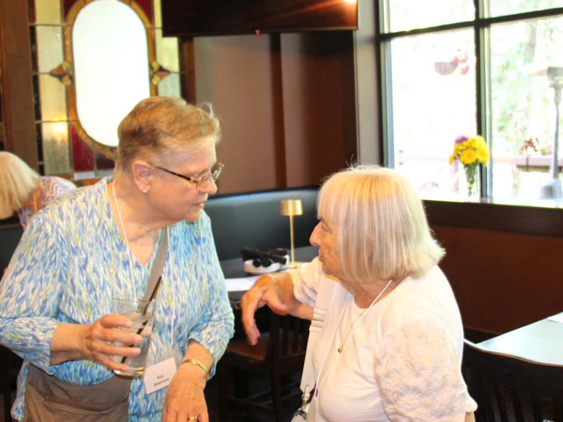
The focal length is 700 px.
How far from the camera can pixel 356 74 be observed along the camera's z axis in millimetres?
6039

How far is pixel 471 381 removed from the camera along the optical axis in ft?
7.47

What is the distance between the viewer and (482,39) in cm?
528

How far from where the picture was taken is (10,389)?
284cm

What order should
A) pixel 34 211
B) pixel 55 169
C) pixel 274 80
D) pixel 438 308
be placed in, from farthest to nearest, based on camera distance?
pixel 274 80, pixel 55 169, pixel 34 211, pixel 438 308

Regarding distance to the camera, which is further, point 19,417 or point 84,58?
point 84,58

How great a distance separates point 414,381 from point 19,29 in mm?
4436

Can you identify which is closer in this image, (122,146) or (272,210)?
(122,146)

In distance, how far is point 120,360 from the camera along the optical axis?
1.41m

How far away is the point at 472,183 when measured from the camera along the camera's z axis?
532cm

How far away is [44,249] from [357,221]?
715mm

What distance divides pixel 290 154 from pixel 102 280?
479 centimetres

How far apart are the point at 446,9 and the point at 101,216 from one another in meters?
4.51

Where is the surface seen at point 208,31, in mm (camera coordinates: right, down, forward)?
(-565, -1386, 5454)

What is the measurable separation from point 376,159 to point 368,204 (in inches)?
188

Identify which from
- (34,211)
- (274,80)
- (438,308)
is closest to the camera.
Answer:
(438,308)

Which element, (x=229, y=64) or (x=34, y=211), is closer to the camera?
(x=34, y=211)

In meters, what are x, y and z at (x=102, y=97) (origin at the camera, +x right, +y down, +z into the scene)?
(-1.39, -0.88, 5.45)

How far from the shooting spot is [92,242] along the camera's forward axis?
165cm

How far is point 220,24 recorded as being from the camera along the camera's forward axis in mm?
5457

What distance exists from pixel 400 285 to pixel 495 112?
13.3 ft

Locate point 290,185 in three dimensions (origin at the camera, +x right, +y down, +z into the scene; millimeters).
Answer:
(83, -231, 6402)

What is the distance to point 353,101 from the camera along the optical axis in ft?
20.0
